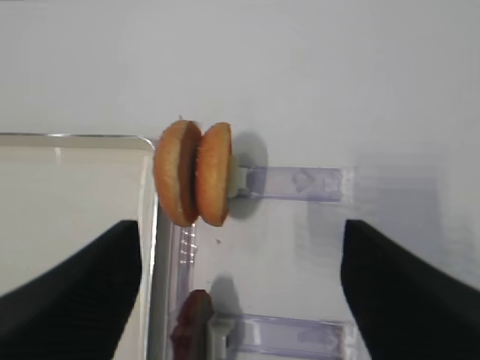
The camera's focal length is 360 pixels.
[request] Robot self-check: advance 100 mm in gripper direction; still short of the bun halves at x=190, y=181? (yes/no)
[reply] Yes.
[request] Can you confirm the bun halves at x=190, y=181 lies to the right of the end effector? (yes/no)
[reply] No.
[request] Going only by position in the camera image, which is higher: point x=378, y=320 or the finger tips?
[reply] The finger tips.
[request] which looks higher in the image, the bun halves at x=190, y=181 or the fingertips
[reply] The bun halves at x=190, y=181.
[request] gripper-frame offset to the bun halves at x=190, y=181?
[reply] Left: 41 mm, down: 52 mm, forward: 171 mm.
